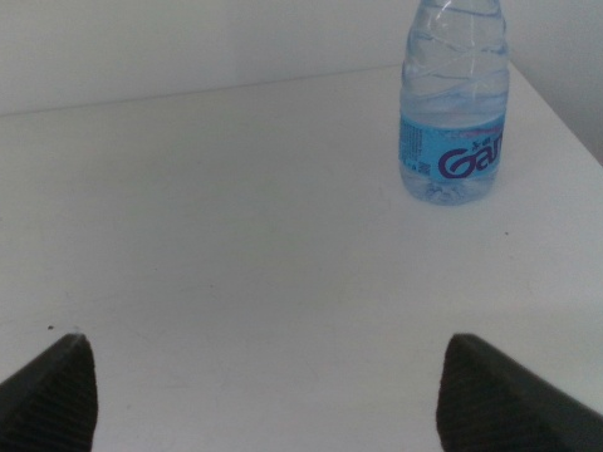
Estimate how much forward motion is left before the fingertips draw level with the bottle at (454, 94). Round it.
around 25 cm
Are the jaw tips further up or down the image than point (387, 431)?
up
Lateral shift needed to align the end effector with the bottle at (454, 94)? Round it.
right by 12 cm
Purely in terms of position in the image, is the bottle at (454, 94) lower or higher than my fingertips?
higher
